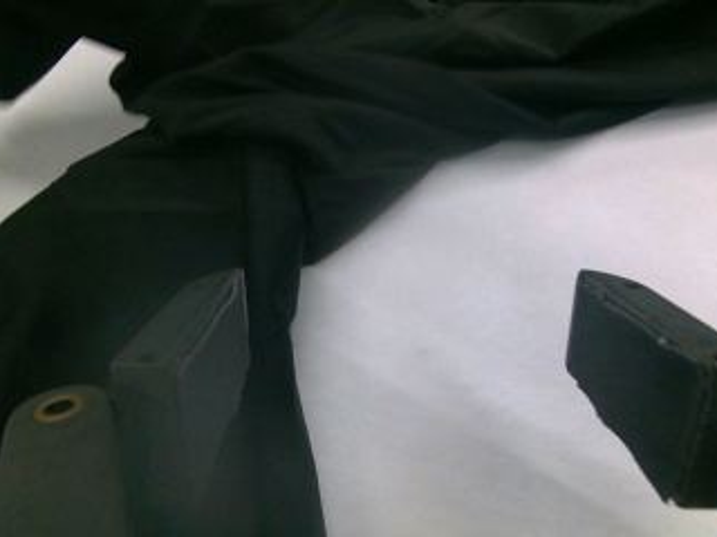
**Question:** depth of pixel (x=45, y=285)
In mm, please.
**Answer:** The depth is 137 mm.

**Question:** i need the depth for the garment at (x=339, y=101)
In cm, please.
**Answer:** I'd estimate 17.6 cm.

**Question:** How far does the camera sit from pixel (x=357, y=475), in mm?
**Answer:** Maybe 123 mm.

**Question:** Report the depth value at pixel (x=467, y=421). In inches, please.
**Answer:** Around 5.1 in.

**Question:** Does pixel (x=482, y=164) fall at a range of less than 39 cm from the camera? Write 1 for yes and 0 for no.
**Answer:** 1

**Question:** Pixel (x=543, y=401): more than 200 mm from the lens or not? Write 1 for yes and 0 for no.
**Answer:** 0

